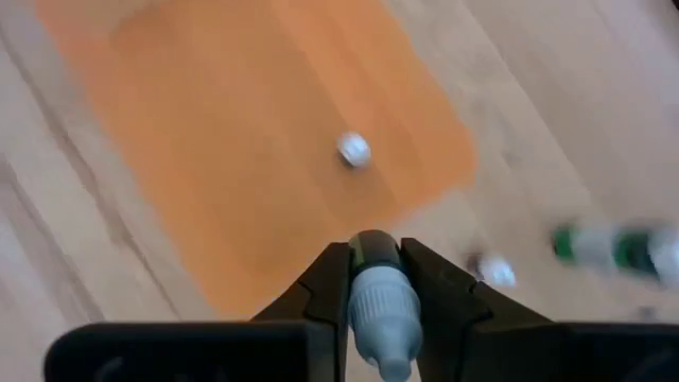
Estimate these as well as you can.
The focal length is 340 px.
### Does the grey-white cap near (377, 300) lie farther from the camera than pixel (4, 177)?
no

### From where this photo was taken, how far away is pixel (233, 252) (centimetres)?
25.9 cm

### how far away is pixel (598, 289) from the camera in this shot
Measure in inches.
10.7 in

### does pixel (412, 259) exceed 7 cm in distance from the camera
yes

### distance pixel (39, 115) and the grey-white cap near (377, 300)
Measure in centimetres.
31.1 cm

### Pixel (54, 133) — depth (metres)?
0.259 m

